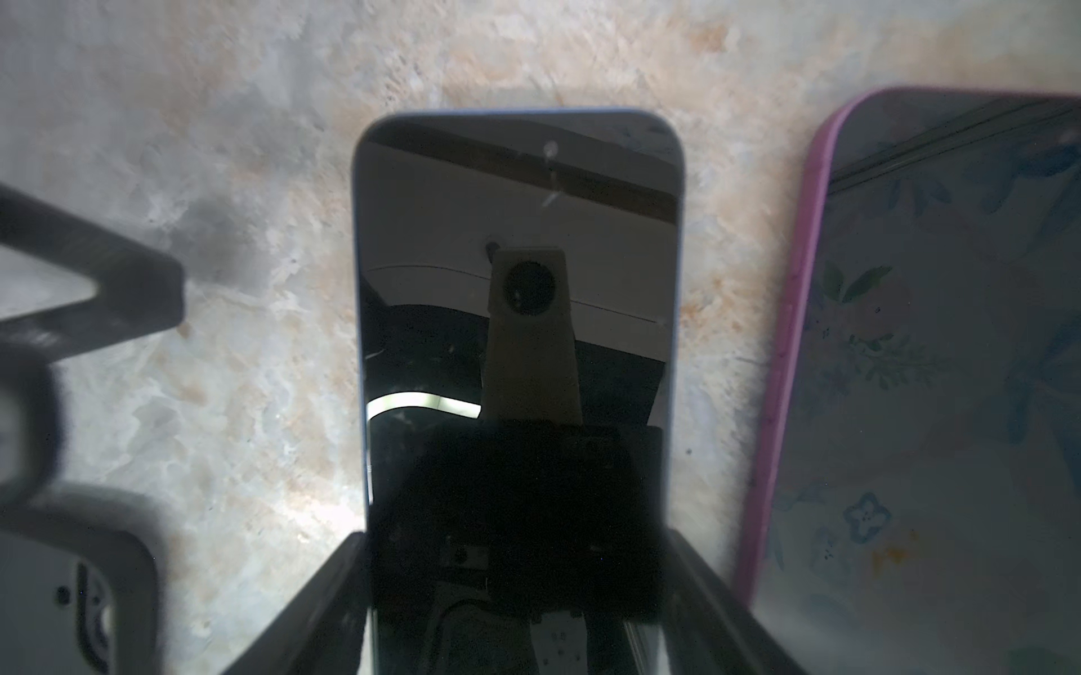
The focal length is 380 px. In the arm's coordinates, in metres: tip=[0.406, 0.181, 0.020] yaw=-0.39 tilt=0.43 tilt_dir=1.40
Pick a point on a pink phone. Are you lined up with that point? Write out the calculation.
Pink phone: at (936, 350)
Where the gripper would land: (508, 554)
Error right in the image ≈ 0.091 m
Error up in the image ≈ 0.048 m
Image right, in the arm's axes = (cos(yaw), sin(yaw)) = (cos(-0.39), sin(-0.39)) = (0.925, -0.380)
Image up, in the arm's axes = (-sin(yaw), cos(yaw)) = (0.380, 0.925)
Move = error right × image right + error up × image up = 0.091 × (0.925, -0.380) + 0.048 × (0.380, 0.925) = (0.102, 0.010) m
Target = tip + move = (0.406, 0.181) + (0.102, 0.010) = (0.508, 0.191) m
Distance to move = √(0.102² + 0.010²) = 0.102 m
Lined up (within 0.02 m)? 0.102 ≥ 0.02, so no
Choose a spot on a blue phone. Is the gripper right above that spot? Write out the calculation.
Blue phone: at (517, 234)
Where the gripper would land: (508, 554)
Error right in the image ≈ 0.003 m
Error up in the image ≈ 0.072 m
Image right, in the arm's axes = (cos(yaw), sin(yaw)) = (cos(-0.39), sin(-0.39)) = (0.925, -0.380)
Image up, in the arm's axes = (-sin(yaw), cos(yaw)) = (0.380, 0.925)
Move = error right × image right + error up × image up = 0.003 × (0.925, -0.380) + 0.072 × (0.380, 0.925) = (0.030, 0.065) m
Target = tip + move = (0.406, 0.181) + (0.030, 0.065) = (0.436, 0.246) m
Distance to move = √(0.030² + 0.065²) = 0.072 m
Lined up (within 0.02 m)? 0.072 ≥ 0.02, so no
